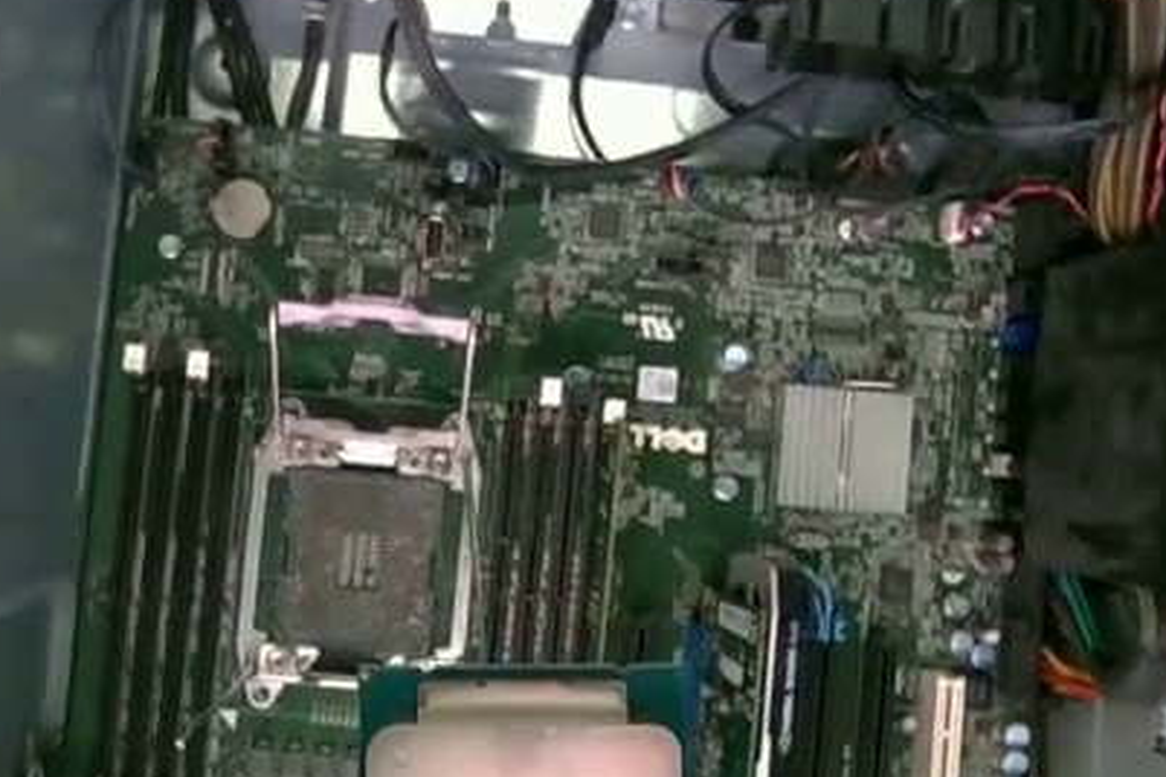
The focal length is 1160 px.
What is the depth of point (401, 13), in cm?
32.6
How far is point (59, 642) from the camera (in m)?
0.377
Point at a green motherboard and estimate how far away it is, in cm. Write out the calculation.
Pixel: (427, 410)
Endpoints: (91, 542), (1007, 542)
Size in the image = 1007 - 91 = 916 px
Real size ≈ 30.6 cm
Depth = focal length * real size / size in the image = 1160 * 30.6 / 916 = 38.8 cm
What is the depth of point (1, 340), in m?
0.294
